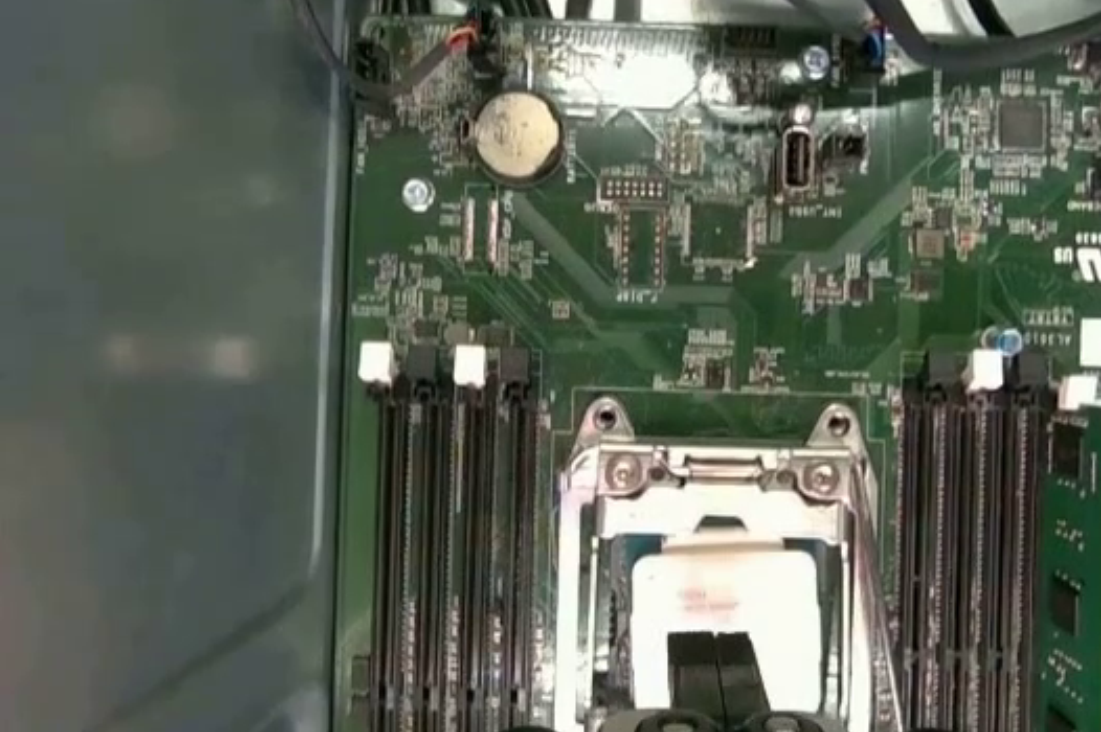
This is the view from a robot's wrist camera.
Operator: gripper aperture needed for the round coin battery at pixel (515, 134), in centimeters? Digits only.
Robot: 2.3
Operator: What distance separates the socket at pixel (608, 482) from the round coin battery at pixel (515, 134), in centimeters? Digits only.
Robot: 8.4
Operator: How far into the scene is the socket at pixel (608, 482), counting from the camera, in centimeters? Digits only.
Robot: 19.3
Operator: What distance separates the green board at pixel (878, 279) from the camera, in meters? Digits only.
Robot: 0.202
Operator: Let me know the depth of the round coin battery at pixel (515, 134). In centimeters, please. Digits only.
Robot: 19.4
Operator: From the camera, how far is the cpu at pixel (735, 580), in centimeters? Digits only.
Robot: 19.0
